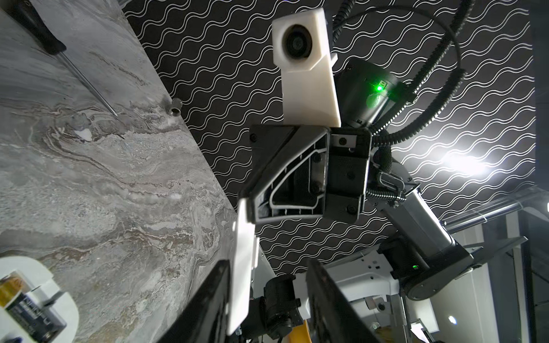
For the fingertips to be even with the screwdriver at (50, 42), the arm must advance 24.1 cm.
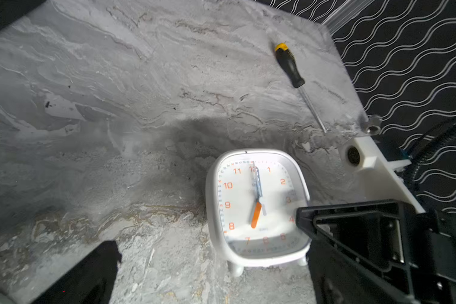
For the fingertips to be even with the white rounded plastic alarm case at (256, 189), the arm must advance 9.3 cm.
